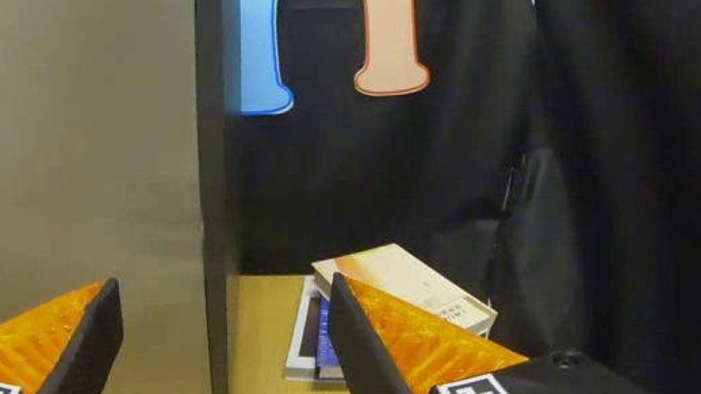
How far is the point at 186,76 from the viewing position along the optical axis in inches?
8.81

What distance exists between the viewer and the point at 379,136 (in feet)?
2.813

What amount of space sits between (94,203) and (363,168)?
2.182 ft

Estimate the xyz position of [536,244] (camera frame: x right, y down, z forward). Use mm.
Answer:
(413, 135, 887)

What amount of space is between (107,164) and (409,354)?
211 mm

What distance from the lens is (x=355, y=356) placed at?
126 mm

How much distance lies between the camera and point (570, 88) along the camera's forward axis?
747mm

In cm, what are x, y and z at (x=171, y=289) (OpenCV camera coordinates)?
(-12.4, 8.1, 28.9)

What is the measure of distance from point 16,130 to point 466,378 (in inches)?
10.14

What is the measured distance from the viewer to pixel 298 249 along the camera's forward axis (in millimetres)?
883

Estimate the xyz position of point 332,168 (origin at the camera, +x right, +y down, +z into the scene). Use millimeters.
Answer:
(-35, -62, 838)

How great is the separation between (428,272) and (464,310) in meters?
0.111

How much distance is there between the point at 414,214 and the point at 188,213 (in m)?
0.749

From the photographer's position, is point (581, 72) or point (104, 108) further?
point (581, 72)

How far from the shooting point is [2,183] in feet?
0.663

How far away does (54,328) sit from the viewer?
100mm

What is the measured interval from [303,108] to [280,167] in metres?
0.128

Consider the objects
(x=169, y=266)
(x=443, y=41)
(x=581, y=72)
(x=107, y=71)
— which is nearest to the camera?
(x=107, y=71)

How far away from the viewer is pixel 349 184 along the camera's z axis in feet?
2.861

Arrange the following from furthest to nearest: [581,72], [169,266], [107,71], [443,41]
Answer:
[443,41], [581,72], [169,266], [107,71]

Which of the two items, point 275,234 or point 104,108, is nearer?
point 104,108

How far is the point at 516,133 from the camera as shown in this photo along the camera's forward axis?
901mm
